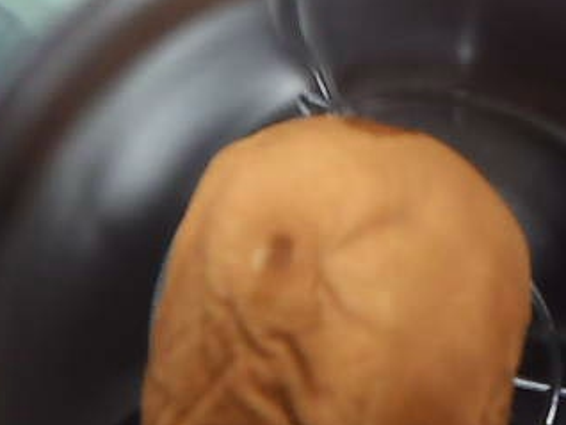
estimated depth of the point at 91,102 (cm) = 13.8
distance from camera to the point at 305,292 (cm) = 8.7
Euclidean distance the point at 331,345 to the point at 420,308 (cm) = 1.0
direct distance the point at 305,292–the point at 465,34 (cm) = 8.6
